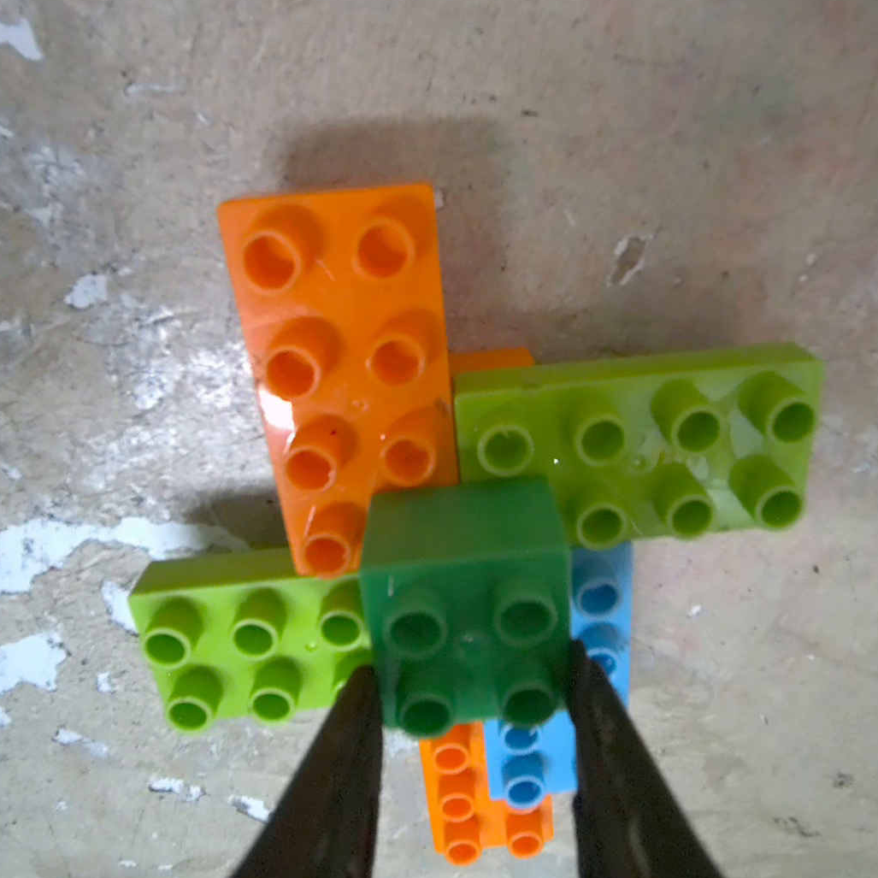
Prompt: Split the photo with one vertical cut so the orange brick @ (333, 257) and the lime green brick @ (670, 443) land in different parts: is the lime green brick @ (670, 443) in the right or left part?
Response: right

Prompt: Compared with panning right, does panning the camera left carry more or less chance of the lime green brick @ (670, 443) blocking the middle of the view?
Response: less

